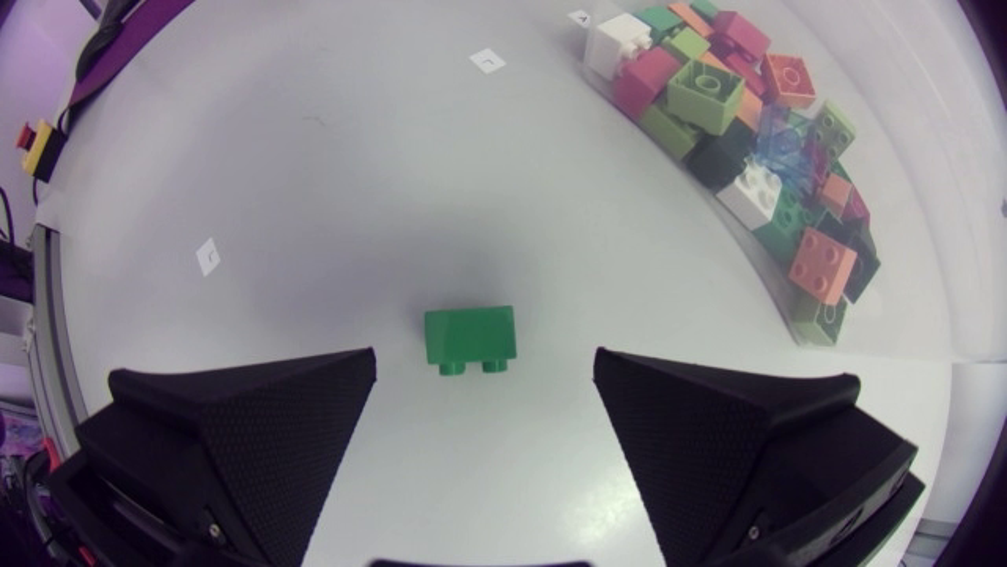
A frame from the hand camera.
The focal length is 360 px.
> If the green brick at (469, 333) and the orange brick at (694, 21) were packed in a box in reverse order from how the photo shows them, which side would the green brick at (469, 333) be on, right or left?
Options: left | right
right
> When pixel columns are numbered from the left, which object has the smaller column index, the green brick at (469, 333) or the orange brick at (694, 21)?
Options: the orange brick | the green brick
the green brick
